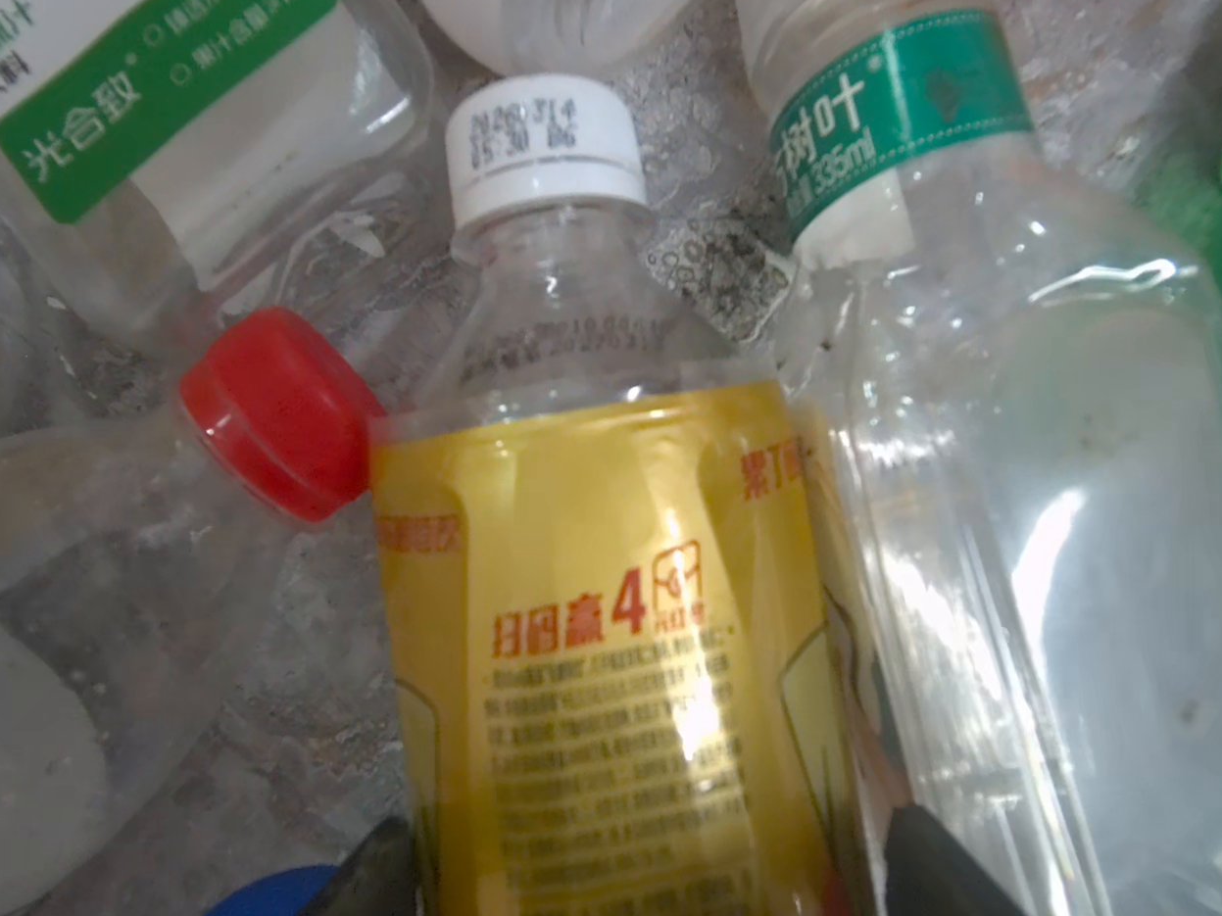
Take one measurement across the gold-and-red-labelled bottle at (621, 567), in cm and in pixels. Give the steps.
True size ≈ 5.6 cm
Edge pixels: (388, 600), (811, 541)
Size in the image = sqrt((811 - 388)^2 + (600 - 541)^2) = 427 px
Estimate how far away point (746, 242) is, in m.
0.138
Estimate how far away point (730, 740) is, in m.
0.077
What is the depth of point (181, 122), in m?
0.095
